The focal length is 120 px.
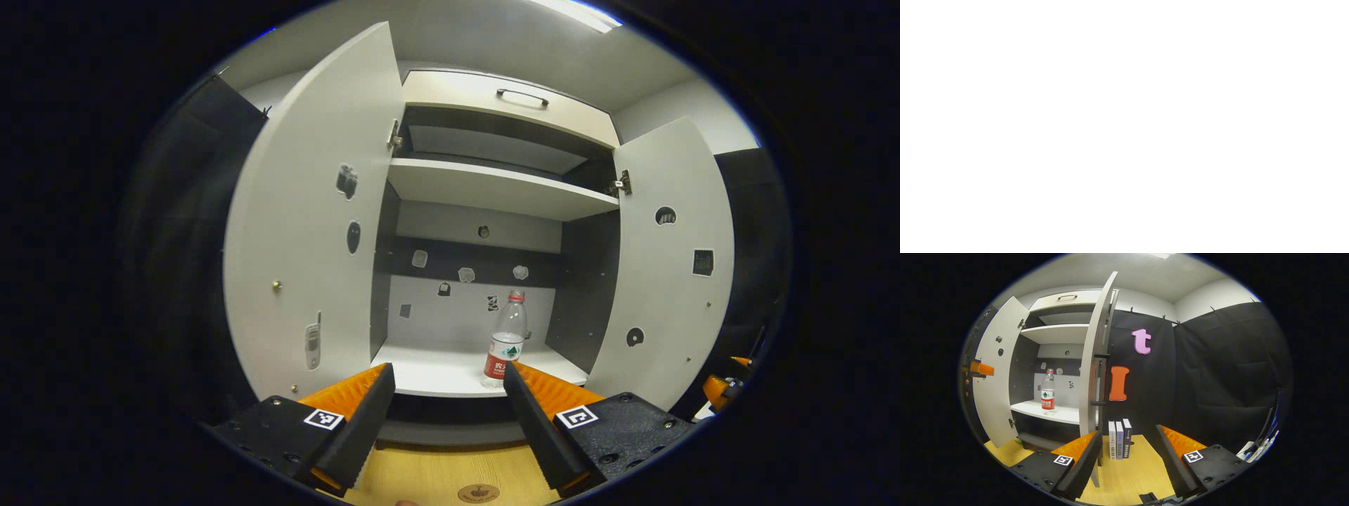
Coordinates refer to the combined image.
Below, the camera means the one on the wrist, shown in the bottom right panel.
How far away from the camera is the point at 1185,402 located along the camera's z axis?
929 mm

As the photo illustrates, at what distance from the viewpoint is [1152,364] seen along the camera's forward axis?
998 mm

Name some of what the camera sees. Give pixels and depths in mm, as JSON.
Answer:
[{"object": "bottle", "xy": [1048, 391], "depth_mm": 392}]

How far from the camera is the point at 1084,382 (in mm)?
177

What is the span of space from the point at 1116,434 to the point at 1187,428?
28.83 inches

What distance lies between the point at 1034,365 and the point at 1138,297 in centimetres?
227.7

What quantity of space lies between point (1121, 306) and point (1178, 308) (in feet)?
4.17

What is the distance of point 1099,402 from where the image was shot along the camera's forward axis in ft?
0.66

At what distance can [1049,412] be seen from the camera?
0.44 metres

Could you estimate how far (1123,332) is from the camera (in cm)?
97.0

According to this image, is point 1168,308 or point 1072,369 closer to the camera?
point 1072,369

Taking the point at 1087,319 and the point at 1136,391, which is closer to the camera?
the point at 1087,319

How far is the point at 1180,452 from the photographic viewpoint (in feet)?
0.24

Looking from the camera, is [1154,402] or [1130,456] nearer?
[1130,456]

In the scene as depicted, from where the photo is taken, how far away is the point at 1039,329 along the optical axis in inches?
14.93

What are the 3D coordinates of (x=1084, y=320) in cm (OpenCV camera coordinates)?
(-27.5, -46.7, 61.4)

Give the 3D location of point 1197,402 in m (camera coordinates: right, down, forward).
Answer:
(0.635, 0.202, 0.822)

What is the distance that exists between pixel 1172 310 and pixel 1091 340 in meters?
2.58
